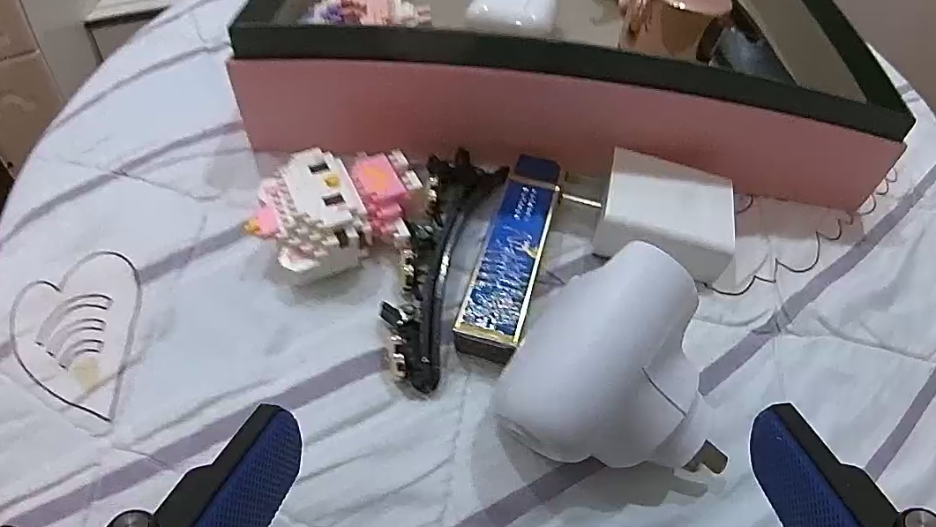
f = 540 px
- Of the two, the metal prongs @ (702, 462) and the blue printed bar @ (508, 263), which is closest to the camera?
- The metal prongs.
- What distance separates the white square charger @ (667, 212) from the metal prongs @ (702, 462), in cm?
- 8.7cm.
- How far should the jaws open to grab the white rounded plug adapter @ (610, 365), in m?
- 0.046m.
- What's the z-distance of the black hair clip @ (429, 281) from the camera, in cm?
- 17.1cm.
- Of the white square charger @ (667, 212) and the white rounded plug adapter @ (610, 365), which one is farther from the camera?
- The white square charger.
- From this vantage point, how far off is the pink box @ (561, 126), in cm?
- 19.9cm.
